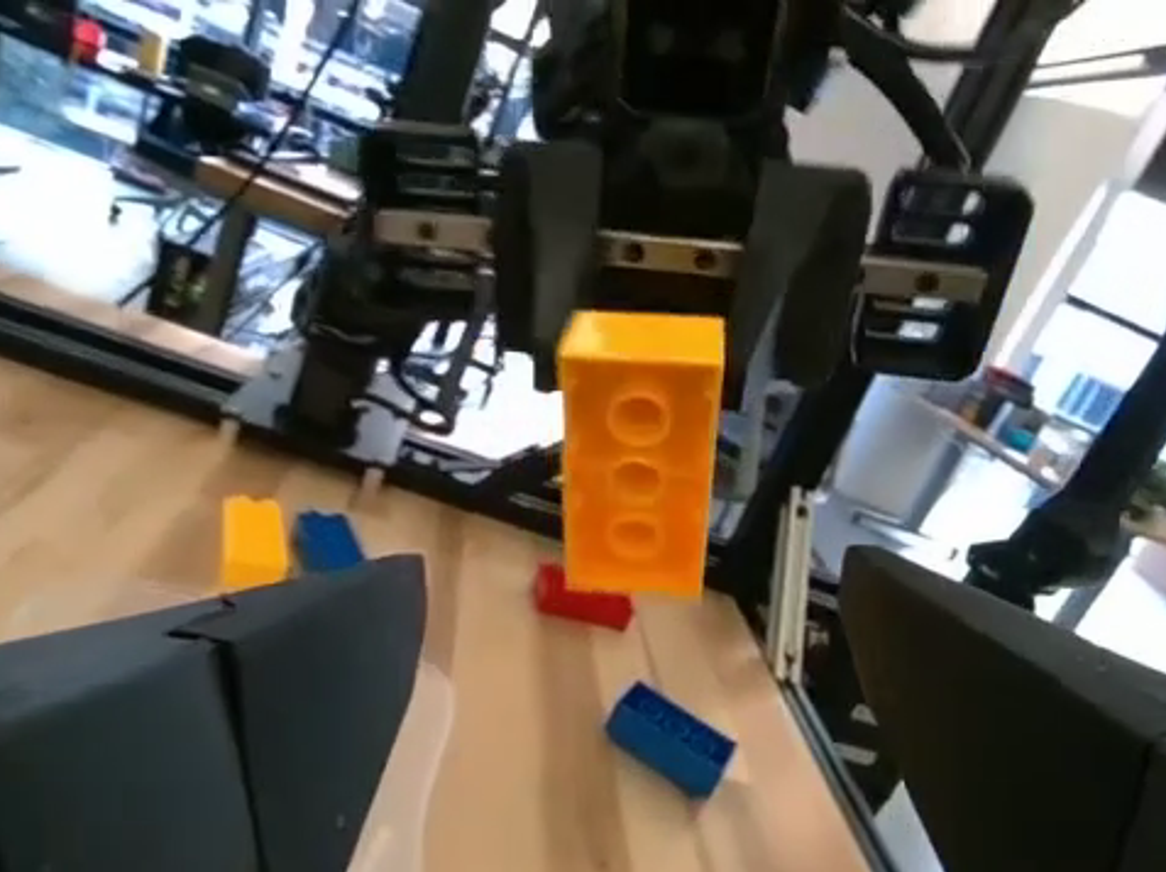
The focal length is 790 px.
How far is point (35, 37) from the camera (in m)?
3.340
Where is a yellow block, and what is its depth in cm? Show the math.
Pixel: (641, 453)
Edge pixels: (566, 451), (715, 457)
Size in pixels = √((715 - 566)² + (457 - 451)²) = 149 px
True size ≈ 3.0 cm
Depth = focal length × true size / size in pixels = 790 × 3.0 / 149 = 15.9 cm
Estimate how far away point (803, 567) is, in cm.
61.7
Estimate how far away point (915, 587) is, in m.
0.089
